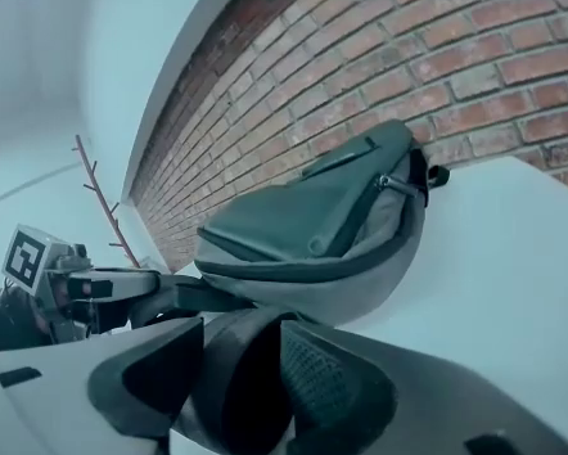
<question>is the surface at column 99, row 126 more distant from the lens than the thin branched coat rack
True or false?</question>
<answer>True</answer>
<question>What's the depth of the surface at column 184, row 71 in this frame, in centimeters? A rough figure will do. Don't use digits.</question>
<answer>Sixty-three centimetres</answer>
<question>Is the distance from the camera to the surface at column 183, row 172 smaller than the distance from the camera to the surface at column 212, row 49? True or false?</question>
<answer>False</answer>
